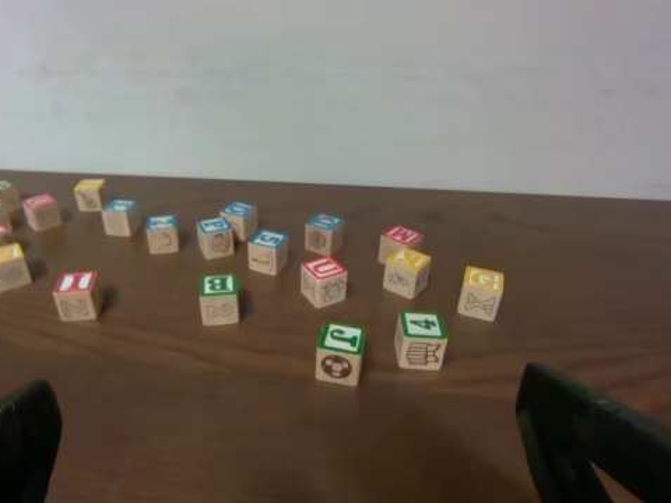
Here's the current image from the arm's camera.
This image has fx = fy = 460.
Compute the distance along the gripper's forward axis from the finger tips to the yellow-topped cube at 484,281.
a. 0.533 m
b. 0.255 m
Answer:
b
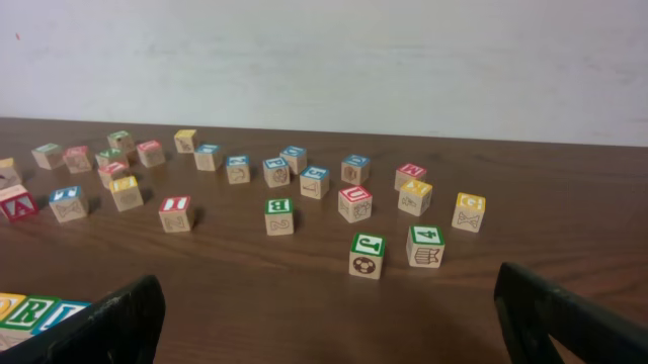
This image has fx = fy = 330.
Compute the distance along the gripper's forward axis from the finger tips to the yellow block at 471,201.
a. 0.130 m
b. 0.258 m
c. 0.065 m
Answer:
b
